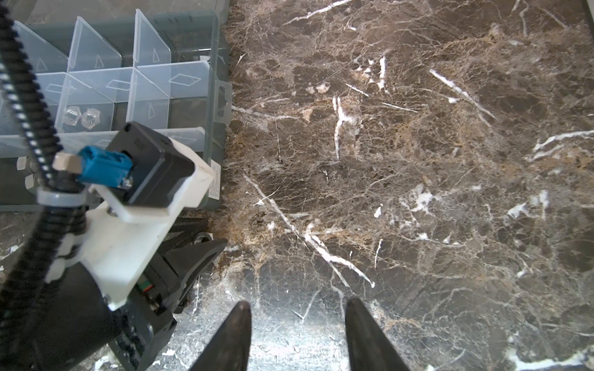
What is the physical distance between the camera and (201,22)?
24.6 centimetres

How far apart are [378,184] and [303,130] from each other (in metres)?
0.100

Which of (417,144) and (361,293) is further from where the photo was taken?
(417,144)

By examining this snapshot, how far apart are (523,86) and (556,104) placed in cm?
3.7

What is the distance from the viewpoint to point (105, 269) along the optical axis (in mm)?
130

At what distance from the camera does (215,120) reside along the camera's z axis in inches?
8.46

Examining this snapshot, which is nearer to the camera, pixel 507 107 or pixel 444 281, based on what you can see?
pixel 444 281

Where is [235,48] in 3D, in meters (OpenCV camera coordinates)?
(-0.077, -0.162, 0.282)

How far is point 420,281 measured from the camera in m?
0.216

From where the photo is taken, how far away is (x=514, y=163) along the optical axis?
8.95 inches

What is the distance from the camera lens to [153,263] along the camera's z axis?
0.490ft

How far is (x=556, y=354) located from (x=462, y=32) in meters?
0.318

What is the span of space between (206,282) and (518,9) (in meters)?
0.458

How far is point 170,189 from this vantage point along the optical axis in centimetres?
12.0

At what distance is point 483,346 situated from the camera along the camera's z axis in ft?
0.661

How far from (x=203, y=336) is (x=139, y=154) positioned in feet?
0.634

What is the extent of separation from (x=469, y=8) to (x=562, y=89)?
0.133 meters

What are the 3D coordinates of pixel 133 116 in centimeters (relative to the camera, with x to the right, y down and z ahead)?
(-15.6, -6.2, 21.4)

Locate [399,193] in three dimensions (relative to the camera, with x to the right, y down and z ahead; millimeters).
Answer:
(107, 8, 232)

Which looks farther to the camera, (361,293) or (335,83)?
(335,83)

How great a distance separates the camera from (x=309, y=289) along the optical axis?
224mm
